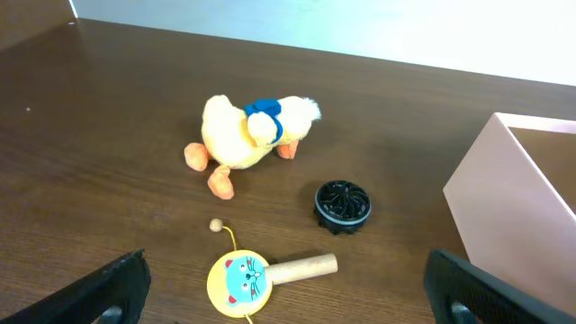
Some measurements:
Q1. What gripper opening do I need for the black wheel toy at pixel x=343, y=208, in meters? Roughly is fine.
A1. 0.05 m

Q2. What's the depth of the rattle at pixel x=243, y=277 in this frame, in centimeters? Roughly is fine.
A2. 22 cm

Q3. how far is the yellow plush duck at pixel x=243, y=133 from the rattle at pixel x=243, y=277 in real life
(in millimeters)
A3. 129 mm

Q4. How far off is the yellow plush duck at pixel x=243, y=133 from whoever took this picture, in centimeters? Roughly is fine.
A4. 28 cm

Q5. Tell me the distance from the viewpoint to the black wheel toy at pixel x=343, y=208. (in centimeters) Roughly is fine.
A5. 27 cm

